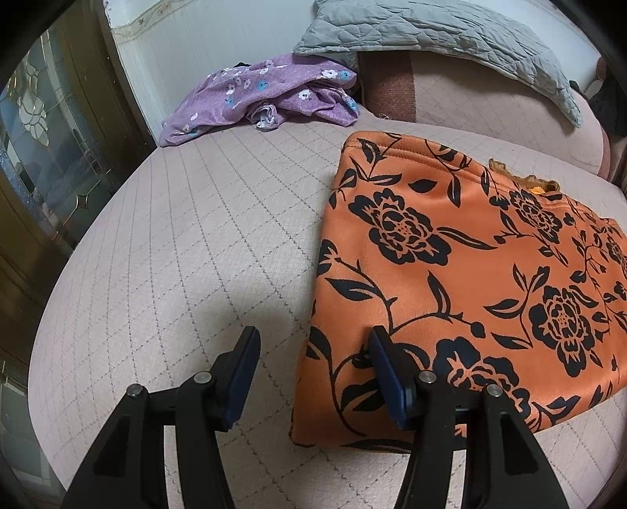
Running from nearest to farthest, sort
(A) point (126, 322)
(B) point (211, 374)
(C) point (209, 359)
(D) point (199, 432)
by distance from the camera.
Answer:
(D) point (199, 432)
(B) point (211, 374)
(C) point (209, 359)
(A) point (126, 322)

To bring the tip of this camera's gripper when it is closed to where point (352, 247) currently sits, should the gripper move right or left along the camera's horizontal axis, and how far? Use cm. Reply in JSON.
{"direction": "right", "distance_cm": 2.6}

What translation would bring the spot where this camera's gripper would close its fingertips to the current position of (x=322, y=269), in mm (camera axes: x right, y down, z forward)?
(6, -35, 12)

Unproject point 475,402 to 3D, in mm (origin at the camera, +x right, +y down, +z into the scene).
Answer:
(58, 47, 61)

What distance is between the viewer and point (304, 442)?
9.6 cm

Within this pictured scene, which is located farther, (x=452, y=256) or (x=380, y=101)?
(x=380, y=101)

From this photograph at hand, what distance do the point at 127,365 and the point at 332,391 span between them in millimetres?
175

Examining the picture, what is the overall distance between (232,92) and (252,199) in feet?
1.007

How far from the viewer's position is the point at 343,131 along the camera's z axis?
1.085 ft

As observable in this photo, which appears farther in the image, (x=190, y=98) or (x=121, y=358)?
(x=190, y=98)

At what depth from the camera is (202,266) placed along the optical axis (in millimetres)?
201

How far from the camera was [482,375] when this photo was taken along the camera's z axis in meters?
0.100

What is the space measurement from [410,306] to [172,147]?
546 millimetres

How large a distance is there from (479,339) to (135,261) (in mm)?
326

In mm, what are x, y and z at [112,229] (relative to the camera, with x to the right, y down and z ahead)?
(-324, -65, 287)

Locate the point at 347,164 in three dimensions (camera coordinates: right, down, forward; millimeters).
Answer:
(29, -85, 182)

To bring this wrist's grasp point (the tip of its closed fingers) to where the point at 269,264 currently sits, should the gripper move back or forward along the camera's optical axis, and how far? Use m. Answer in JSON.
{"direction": "forward", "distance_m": 0.061}

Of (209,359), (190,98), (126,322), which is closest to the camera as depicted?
(209,359)

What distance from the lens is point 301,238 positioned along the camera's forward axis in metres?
0.204

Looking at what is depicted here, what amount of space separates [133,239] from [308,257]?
242mm

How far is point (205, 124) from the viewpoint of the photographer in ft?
1.220

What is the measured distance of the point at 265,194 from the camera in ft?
0.822

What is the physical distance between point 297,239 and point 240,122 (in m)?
0.349

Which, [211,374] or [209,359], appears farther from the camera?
[209,359]

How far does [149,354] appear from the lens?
0.153 metres

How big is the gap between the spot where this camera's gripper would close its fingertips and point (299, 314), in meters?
0.033

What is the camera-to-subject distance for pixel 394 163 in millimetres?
181
